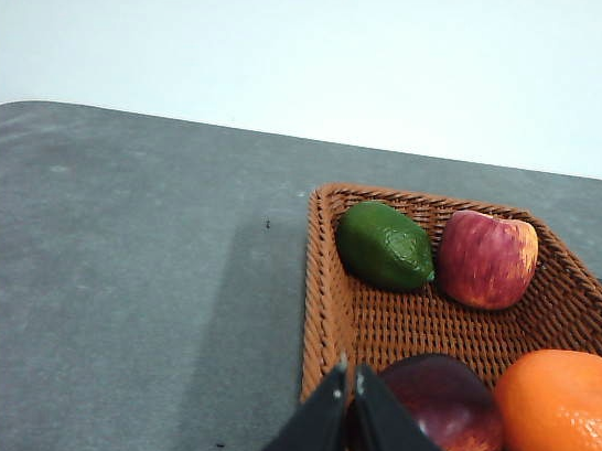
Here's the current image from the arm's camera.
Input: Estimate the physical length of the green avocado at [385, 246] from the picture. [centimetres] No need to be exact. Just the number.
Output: 8
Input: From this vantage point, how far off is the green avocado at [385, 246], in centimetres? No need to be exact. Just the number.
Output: 36
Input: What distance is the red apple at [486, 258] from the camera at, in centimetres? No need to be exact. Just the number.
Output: 34
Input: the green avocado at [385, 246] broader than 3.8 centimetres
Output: yes
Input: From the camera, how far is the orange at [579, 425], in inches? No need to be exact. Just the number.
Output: 8
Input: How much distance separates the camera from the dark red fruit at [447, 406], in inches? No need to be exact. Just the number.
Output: 8
